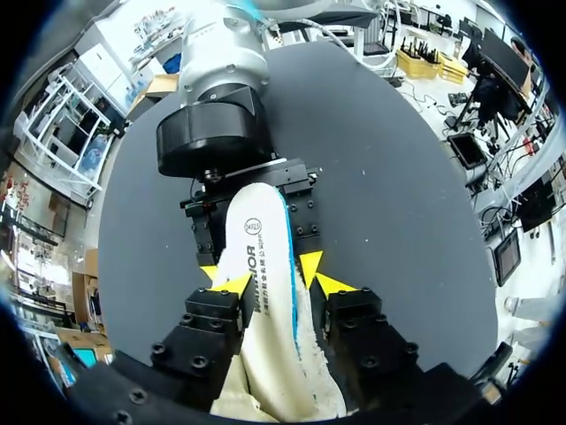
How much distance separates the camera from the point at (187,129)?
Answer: 81 mm
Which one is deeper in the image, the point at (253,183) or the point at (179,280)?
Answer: the point at (179,280)
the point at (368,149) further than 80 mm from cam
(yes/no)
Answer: yes
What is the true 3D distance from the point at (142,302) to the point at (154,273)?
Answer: 59 mm
